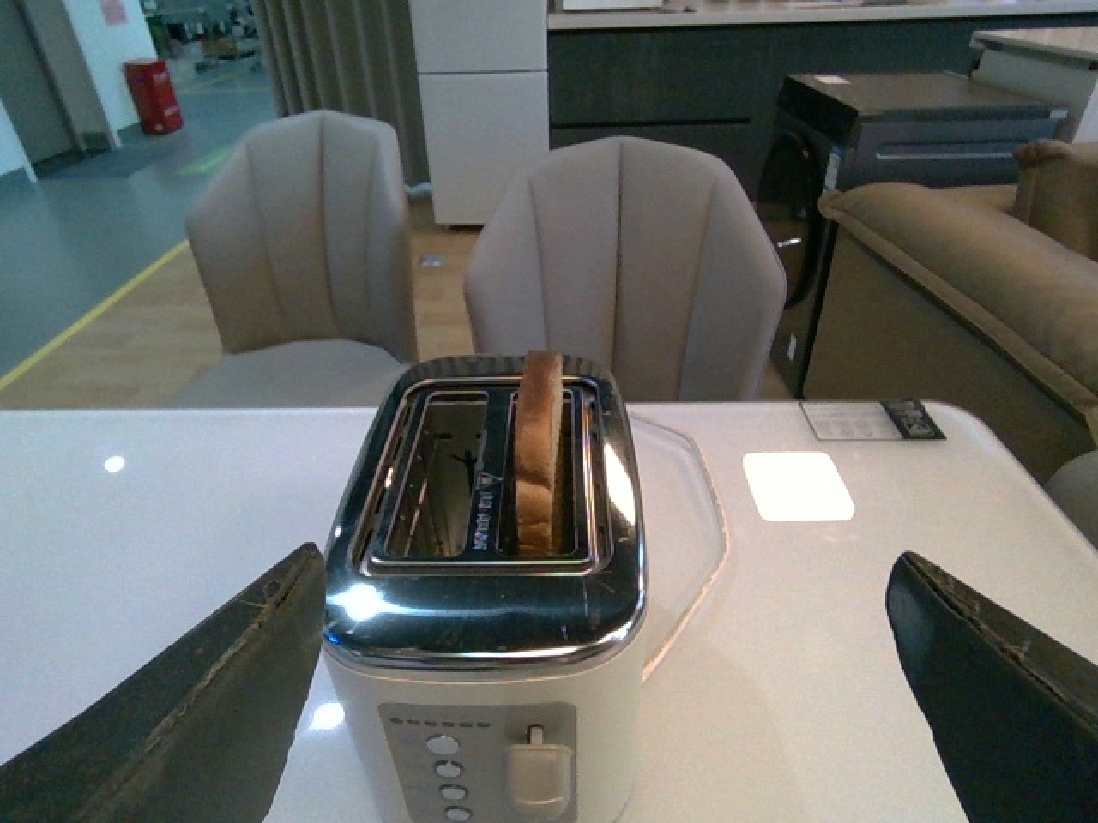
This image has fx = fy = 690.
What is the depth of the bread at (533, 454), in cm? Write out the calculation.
Real size ≈ 2.4 cm
Edge pixels: (513, 454), (560, 454)
Size in the image = 560 - 513 = 47 px
Depth = focal length × real size / size in the image = 690 × 2.4 / 47 = 35.2 cm
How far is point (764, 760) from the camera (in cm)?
42.9
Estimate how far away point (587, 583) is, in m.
0.30
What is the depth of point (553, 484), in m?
0.34
